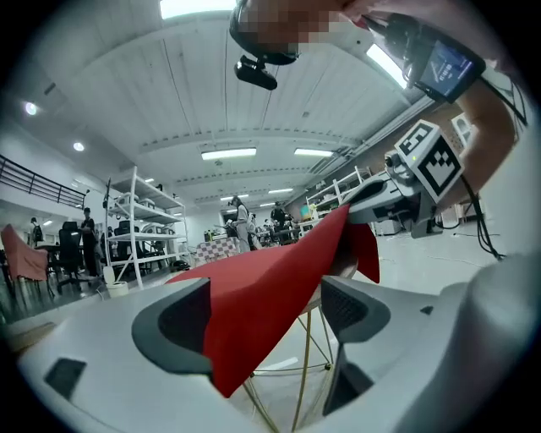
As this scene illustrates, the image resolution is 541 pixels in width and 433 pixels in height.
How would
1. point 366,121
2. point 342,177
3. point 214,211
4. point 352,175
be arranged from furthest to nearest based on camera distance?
point 214,211
point 342,177
point 352,175
point 366,121

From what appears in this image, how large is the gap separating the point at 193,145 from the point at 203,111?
78.7 cm

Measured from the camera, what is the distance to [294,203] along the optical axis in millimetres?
6026

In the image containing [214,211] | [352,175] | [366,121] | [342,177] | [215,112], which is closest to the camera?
[215,112]

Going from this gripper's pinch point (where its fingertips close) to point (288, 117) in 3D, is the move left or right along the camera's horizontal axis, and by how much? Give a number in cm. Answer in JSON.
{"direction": "right", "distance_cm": 41.5}

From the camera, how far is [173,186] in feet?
12.164

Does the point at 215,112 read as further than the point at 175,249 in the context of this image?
No

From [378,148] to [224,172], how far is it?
487.5cm

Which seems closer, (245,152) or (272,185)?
(245,152)

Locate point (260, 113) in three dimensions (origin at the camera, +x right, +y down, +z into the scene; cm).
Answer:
(-15.1, -199.1, 207.9)

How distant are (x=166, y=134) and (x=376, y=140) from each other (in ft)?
16.796

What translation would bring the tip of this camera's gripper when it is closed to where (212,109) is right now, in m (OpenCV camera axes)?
(-0.981, -1.917, 1.620)

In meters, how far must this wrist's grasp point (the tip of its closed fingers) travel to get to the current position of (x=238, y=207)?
2.404

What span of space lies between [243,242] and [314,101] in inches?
121.79

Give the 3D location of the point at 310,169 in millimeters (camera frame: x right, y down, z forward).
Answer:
(1673, -1868, 4776)

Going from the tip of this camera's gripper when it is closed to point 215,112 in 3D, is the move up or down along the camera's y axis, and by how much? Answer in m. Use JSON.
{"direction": "up", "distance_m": 1.911}

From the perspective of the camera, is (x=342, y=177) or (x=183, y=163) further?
(x=342, y=177)

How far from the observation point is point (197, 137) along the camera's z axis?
2183mm

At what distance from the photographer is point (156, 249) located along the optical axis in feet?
9.302

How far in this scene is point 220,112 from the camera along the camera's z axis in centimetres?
185.4

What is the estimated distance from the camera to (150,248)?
2.718 metres

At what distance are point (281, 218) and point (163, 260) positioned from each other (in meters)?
3.841

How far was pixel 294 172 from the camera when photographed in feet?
15.493

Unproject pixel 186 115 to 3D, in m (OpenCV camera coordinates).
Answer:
(-1.444, -1.779, 1.660)

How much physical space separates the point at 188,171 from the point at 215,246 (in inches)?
107.82

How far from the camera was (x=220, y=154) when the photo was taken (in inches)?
100.07

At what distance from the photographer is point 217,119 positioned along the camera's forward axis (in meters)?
1.985
